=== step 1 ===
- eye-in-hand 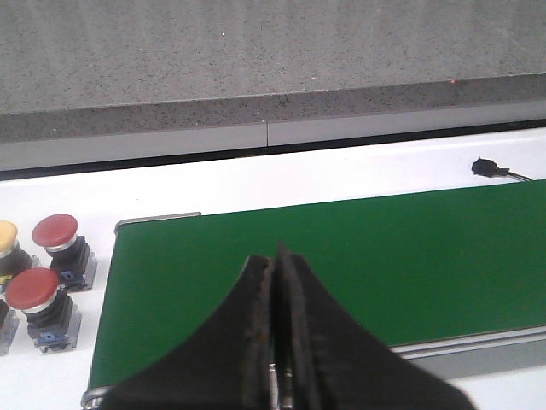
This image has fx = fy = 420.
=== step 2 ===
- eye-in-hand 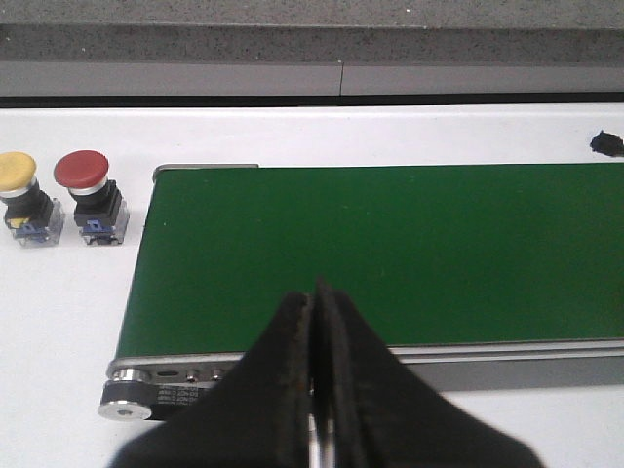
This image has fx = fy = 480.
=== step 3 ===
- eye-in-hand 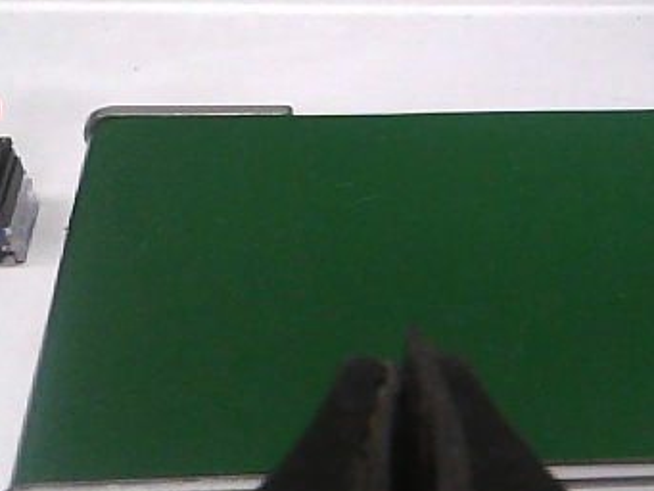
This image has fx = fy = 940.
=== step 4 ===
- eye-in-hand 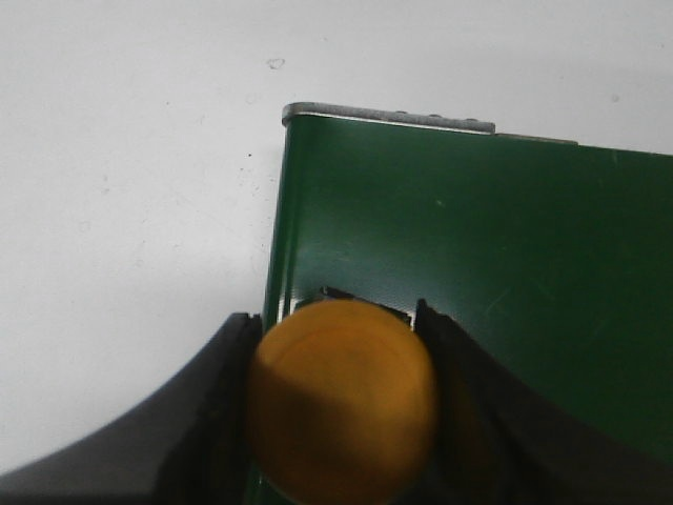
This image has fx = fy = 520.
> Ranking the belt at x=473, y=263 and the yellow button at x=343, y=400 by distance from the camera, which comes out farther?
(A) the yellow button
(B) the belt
(B)
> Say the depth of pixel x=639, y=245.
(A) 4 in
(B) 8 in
(B)
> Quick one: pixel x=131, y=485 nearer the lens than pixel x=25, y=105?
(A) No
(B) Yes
(B)
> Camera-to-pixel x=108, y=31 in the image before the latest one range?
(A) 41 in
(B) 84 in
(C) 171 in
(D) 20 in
(D)
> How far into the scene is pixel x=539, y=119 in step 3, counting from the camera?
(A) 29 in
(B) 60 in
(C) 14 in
(C)
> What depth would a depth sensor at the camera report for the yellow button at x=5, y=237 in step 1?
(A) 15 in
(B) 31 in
(A)
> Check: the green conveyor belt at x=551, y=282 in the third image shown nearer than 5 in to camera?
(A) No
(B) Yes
(A)
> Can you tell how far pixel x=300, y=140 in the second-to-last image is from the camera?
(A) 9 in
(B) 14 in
(B)
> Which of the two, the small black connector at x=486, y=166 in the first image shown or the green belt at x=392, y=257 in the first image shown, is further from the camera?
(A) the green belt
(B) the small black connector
(B)
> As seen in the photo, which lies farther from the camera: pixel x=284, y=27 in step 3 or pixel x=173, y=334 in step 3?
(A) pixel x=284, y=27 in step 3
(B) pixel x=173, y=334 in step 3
(A)
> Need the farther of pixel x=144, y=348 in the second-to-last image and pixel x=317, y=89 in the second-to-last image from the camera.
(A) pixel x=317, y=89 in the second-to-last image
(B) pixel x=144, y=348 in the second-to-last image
(A)
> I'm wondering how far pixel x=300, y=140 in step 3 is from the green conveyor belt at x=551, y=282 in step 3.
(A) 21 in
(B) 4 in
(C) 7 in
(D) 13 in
(B)
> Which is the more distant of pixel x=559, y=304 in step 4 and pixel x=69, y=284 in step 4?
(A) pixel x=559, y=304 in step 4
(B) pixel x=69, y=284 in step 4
(B)
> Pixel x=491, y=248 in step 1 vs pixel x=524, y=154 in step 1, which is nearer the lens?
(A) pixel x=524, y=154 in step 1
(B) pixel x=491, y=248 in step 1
(B)
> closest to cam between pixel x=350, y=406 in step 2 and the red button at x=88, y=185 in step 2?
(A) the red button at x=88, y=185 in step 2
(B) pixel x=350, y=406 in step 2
(B)
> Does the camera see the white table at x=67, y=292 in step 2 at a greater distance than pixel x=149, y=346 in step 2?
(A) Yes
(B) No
(A)
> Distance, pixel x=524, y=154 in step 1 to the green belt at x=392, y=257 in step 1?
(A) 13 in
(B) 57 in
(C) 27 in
(A)
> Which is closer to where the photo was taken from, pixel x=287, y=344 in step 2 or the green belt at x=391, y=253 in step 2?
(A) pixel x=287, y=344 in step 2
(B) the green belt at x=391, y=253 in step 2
(A)
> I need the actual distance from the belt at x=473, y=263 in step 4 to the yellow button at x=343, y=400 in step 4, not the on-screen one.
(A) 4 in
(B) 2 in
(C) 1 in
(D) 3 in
(A)
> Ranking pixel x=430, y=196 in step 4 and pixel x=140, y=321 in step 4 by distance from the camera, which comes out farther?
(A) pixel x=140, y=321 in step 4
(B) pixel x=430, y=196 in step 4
(A)
